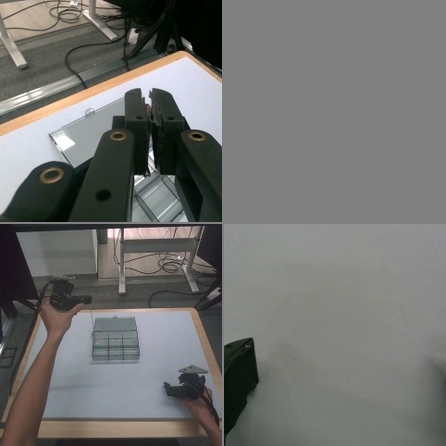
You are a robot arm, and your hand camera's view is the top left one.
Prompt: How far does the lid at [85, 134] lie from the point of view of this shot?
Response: Roughly 39.5 centimeters.

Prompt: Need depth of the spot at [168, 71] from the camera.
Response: Roughly 53.9 centimeters.

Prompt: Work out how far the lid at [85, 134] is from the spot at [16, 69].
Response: Roughly 121.7 centimeters.

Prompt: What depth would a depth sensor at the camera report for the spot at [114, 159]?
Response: Roughly 6.4 centimeters.

